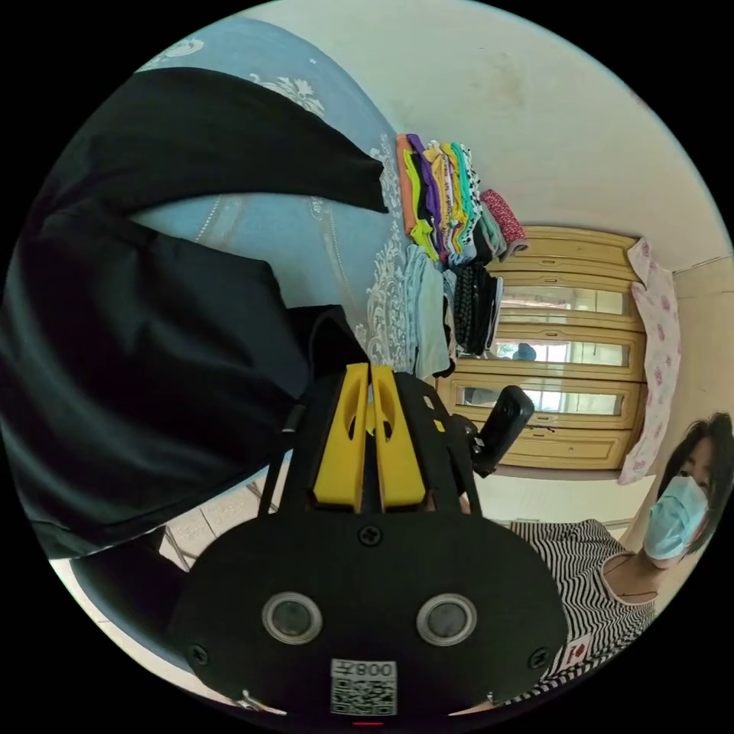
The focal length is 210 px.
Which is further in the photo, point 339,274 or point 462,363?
point 462,363

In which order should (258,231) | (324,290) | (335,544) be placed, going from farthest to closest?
(324,290) > (258,231) > (335,544)

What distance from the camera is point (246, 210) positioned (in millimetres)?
230

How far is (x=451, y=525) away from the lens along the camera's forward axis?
0.158 ft

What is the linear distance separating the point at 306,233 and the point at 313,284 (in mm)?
100

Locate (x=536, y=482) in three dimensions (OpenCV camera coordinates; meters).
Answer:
(1.640, 1.077, 1.573)

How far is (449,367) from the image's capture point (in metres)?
1.163

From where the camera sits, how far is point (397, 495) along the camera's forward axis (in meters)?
0.062

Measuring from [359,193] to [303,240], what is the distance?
28.9 centimetres

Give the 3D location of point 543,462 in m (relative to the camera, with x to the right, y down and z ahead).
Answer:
(1.743, 0.900, 1.630)

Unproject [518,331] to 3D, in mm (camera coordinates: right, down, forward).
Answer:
(1289, -362, 1593)

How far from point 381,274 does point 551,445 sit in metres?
2.212

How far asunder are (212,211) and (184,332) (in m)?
0.171

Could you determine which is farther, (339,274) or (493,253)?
(493,253)

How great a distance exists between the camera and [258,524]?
0.048 m

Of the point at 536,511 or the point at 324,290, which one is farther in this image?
the point at 536,511

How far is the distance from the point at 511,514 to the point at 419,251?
2.604 m

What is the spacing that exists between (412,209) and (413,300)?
379 mm

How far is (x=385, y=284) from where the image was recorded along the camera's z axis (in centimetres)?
61.3

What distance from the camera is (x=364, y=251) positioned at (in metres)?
0.504

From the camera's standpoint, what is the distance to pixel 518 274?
1.446m

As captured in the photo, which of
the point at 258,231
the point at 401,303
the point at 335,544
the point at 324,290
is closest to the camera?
the point at 335,544

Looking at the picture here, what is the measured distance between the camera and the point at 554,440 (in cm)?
154.5
